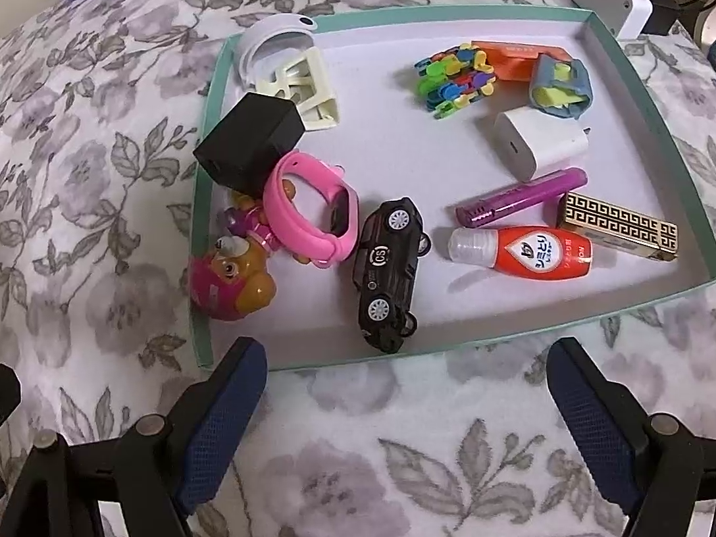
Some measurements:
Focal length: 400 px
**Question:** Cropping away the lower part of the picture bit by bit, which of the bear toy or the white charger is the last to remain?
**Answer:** The white charger.

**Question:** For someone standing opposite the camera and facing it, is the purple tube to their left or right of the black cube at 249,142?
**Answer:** Left.

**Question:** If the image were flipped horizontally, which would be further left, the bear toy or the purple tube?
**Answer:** The purple tube.

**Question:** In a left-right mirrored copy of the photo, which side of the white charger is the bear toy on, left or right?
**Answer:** Right.

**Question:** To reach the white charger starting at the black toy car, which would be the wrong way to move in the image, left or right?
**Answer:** Left.

